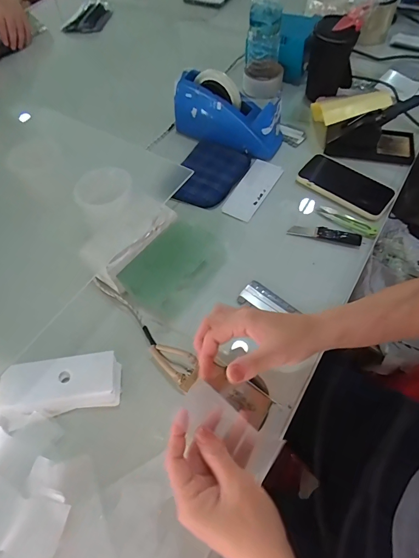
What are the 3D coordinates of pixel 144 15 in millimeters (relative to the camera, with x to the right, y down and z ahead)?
(-195, -792, 1011)

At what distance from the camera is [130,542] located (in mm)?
347

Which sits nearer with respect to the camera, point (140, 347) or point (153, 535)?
point (153, 535)

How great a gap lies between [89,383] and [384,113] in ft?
2.157

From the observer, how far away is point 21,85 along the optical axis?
97.4 cm

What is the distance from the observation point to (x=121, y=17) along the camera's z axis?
994 millimetres

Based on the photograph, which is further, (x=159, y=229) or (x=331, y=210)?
(x=331, y=210)

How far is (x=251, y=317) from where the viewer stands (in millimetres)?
333

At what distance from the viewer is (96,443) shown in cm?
40.6

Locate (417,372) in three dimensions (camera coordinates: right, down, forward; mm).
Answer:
(544, 244, 879)

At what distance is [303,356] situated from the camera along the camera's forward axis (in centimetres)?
31.6

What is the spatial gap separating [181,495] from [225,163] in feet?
1.805

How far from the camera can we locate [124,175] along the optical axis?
0.524 metres

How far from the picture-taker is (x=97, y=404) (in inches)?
16.67

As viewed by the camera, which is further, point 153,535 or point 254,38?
point 254,38

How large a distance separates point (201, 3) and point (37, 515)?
1.198 m

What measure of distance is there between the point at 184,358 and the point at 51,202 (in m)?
0.363

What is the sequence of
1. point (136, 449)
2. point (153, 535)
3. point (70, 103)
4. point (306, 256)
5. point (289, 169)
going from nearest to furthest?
point (153, 535) → point (136, 449) → point (306, 256) → point (289, 169) → point (70, 103)

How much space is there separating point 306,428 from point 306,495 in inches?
4.46

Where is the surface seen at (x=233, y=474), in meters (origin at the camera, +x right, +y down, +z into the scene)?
(0.020, 0.159, 0.273)

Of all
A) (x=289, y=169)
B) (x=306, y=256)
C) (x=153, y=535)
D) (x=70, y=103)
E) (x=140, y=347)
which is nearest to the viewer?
(x=153, y=535)

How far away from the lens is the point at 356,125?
624mm

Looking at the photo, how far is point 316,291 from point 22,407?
448 millimetres
